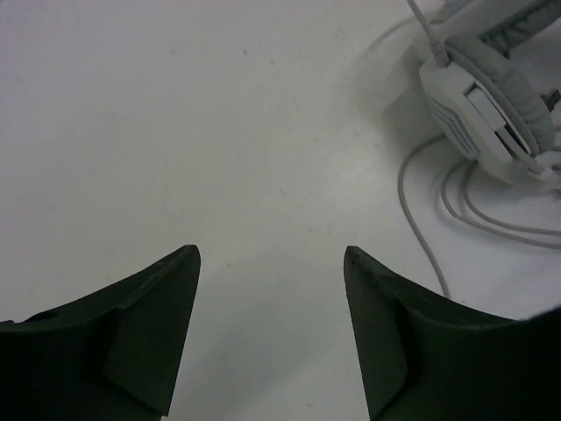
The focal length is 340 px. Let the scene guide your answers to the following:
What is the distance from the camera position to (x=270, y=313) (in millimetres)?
324

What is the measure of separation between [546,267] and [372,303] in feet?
0.954

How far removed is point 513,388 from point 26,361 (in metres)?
0.071

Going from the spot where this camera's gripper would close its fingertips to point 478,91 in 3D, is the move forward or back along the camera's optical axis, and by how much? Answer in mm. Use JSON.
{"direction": "forward", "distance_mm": 70}

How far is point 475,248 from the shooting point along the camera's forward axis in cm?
31.0

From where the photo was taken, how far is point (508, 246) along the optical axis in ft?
1.008

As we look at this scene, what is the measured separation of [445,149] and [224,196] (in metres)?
0.212

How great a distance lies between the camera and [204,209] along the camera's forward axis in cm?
33.3

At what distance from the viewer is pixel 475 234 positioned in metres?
0.310

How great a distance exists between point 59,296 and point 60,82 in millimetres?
220

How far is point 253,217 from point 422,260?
0.162m

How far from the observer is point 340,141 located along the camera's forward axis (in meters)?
0.324

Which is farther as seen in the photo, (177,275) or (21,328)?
(177,275)

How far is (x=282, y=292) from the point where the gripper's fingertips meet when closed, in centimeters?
18.3

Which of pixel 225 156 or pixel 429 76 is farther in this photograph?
pixel 225 156

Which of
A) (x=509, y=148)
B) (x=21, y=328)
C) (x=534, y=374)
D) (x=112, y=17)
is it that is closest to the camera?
(x=534, y=374)

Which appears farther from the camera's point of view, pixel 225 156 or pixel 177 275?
pixel 225 156

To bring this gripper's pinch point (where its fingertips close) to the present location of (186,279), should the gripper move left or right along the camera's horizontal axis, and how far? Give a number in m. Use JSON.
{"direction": "left", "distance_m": 0.032}

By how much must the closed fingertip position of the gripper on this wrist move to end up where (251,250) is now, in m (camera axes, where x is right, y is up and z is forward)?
(-0.024, -0.017, 0.178)

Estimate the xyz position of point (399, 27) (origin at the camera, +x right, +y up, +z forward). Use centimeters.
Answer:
(11.1, 17.8, 32.3)

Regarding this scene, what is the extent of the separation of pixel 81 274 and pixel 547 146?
41.3 centimetres

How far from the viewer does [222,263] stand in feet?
1.082

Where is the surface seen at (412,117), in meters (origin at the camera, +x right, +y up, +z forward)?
(0.121, 0.092, 0.319)

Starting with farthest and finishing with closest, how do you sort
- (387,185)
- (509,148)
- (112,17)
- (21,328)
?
(112,17), (387,185), (509,148), (21,328)

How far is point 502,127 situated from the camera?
22.6 centimetres

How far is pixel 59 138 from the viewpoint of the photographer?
13.73 inches

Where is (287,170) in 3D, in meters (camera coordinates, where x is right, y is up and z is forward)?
(0.005, 0.042, 0.327)
